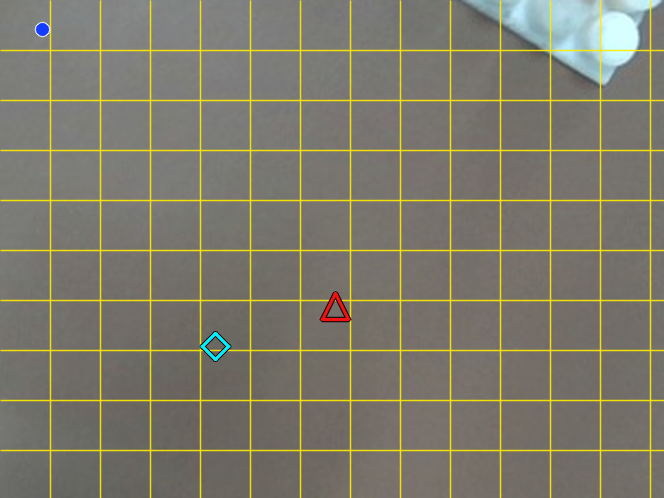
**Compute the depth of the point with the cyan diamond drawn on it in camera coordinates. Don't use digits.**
Four hundred twenty-eight millimetres.

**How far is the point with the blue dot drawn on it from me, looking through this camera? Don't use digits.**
Three hundred ninety-one millimetres.

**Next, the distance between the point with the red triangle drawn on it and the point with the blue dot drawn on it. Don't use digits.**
One hundred ninety-seven millimetres.

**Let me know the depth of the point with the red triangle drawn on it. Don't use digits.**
Four hundred forty millimetres.

